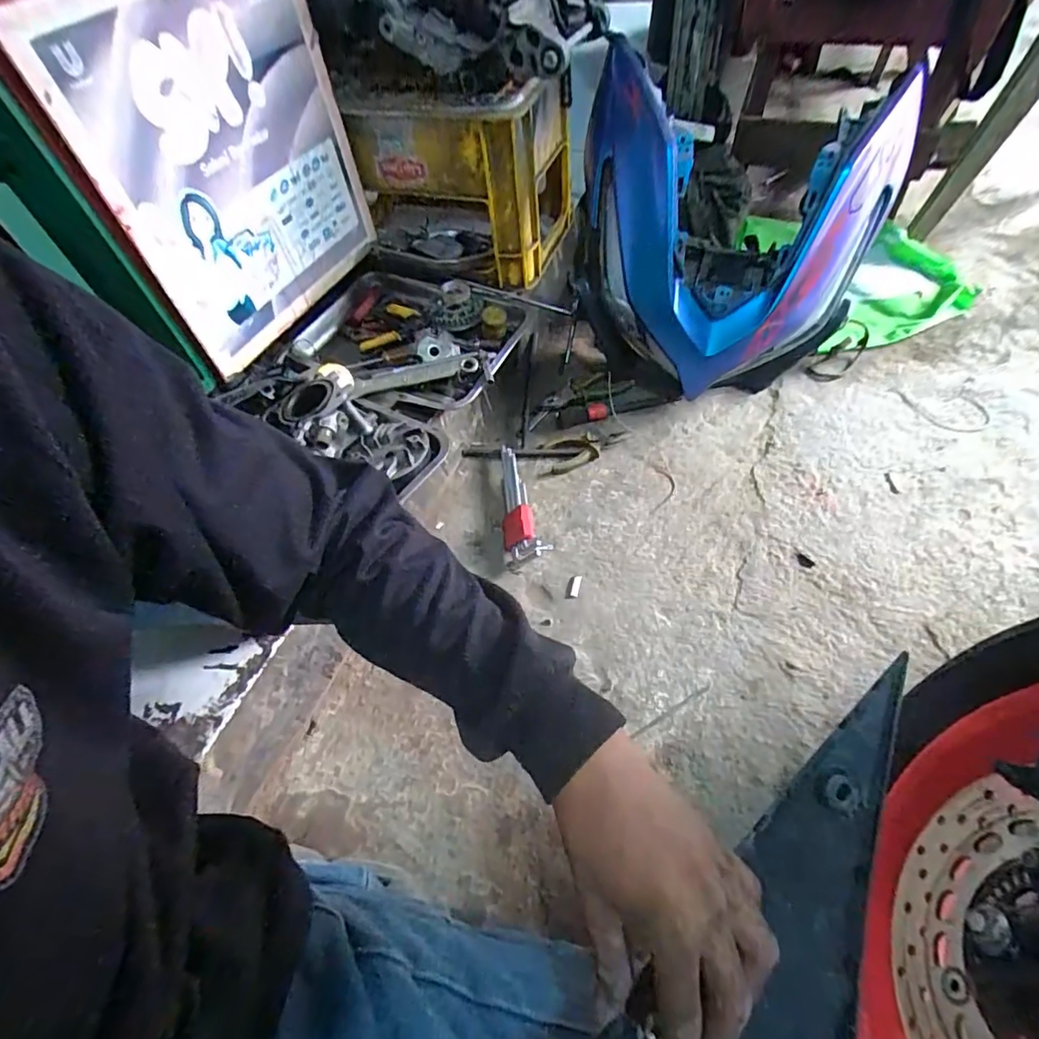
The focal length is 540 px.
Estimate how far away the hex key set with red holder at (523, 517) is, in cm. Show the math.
Endpoints: (501, 448), (542, 554)
Physical span ~ 17.1 cm
Span in the image = sqrt((542 - 501)**2 + (554 - 448)**2) = 114 px
Distance = focal length * physical span / span in the image = 540 * 17.1 / 114 = 81.0 cm
